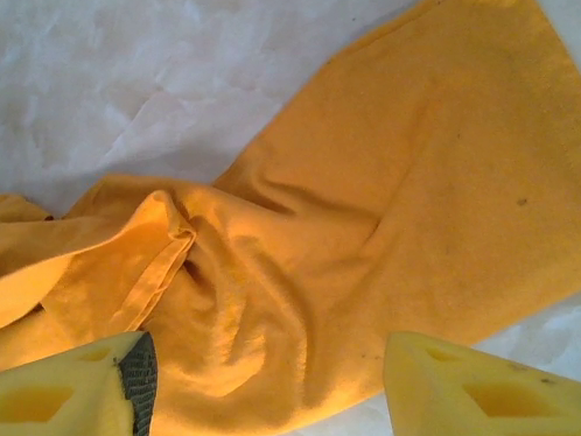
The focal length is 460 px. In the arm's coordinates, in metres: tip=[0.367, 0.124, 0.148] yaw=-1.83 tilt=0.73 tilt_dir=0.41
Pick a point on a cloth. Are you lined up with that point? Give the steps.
Cloth: pixel (443, 187)
Where the gripper would land if it went straight down: (411, 281)
Error right in the picture ≈ 0.017 m
Error up in the picture ≈ 0.043 m
Picture right, in the arm's axes = (cos(yaw), sin(yaw)) = (cos(-1.83), sin(-1.83)) = (-0.256, -0.967)
Picture up, in the arm's axes = (-sin(yaw), cos(yaw)) = (0.967, -0.256)
Move = error right * picture right + error up * picture up = 0.017 * (-0.256, -0.967) + 0.043 * (0.967, -0.256) = (0.037, -0.027) m
Goal = tip + move = (0.367, 0.124) + (0.037, -0.027) = (0.404, 0.097) m
Length of the move = sqrt(0.037^2 + (-0.027)^2) = 0.046 m
Lined up (within 0.02 m)? 0.046 >= 0.02, so no
